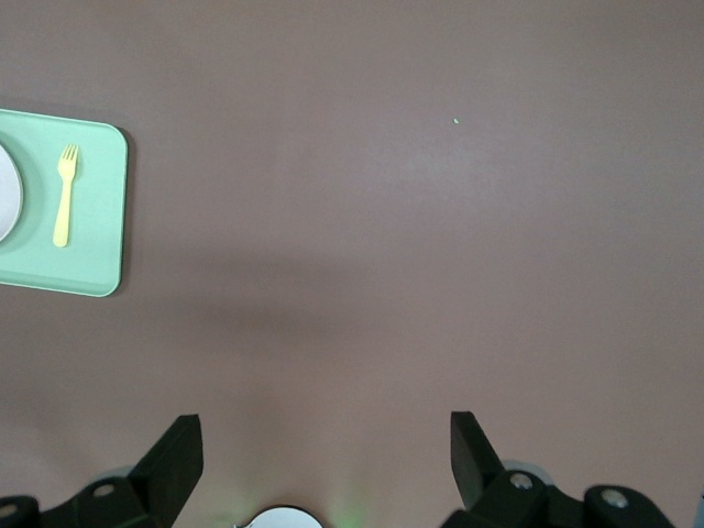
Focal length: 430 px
i need the depth for the spot at [682, 198]
A) 0.37 metres
B) 0.62 metres
C) 1.82 metres
D) 1.07 metres
=> B)
i need the depth for the spot at [72, 95]
A) 1.38 metres
B) 0.29 metres
C) 0.63 metres
=> C)
i need the depth for the spot at [658, 503]
A) 0.70 metres
B) 0.41 metres
C) 2.09 metres
D) 1.21 metres
=> A)
i need the depth for the spot at [174, 426]
A) 0.14 metres
B) 0.33 metres
C) 0.51 metres
D) 0.21 metres
=> A)
i need the depth for the spot at [65, 472]
A) 0.73 metres
B) 1.15 metres
C) 0.29 metres
D) 0.46 metres
=> A)
